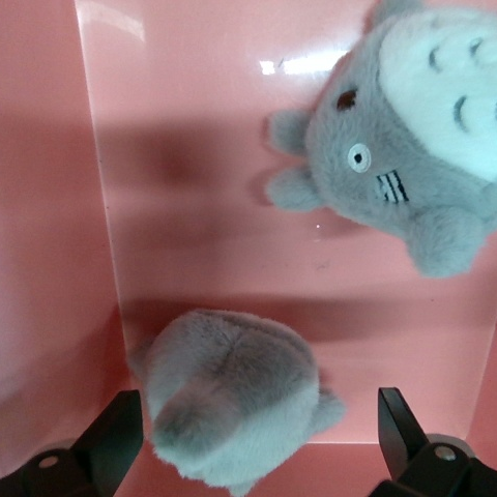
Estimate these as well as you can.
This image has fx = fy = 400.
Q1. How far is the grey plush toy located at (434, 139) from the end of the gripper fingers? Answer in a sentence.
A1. It measures 11.7 cm.

